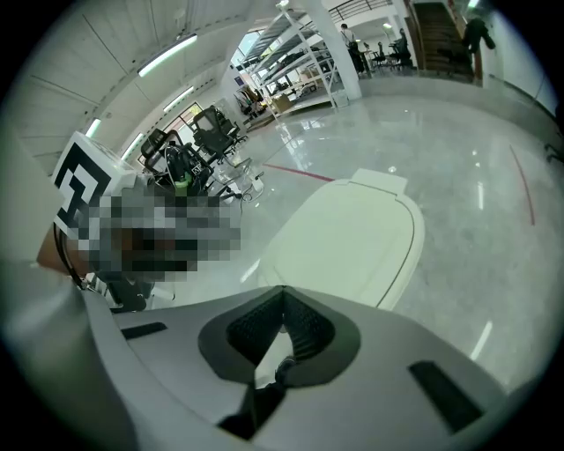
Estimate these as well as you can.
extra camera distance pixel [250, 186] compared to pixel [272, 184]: 19.3 centimeters
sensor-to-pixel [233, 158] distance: 281.4 centimeters
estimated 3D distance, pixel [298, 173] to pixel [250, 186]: 55.8 centimeters
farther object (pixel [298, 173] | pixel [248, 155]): pixel [248, 155]
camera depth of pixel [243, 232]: 99.9 centimeters
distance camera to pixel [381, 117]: 98.3 centimeters
